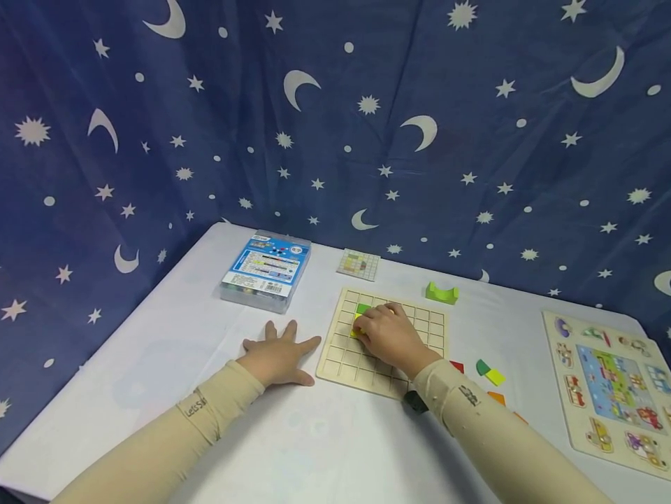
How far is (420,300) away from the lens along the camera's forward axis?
0.709 metres

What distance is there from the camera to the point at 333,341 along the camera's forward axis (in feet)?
1.989

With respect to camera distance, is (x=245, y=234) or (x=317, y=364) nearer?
(x=317, y=364)

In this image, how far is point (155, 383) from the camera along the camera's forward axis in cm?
50.7

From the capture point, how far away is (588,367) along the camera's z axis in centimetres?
63.9

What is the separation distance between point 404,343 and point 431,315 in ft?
0.671

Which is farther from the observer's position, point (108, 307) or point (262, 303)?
point (262, 303)

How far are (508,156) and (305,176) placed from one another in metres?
0.363

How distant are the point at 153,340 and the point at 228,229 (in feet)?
1.083

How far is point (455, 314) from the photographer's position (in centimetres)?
69.2

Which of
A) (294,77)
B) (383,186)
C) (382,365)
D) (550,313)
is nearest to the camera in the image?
(294,77)

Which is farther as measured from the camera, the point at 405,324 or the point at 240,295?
the point at 240,295

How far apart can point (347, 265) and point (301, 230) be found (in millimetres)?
141

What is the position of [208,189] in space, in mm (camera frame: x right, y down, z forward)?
(-284, -155, 738)

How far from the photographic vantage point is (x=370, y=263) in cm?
78.2

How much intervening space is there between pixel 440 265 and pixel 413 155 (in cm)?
31.3

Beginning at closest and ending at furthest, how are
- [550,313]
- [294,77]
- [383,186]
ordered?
[294,77] → [383,186] → [550,313]

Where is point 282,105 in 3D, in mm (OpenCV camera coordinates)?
(-90, -273, 561)

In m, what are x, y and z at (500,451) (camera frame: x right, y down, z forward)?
(0.175, 0.236, 0.360)

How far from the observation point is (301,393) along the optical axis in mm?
524

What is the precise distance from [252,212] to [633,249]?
0.789m

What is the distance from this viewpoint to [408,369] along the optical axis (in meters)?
0.487

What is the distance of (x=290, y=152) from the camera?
24.68 inches
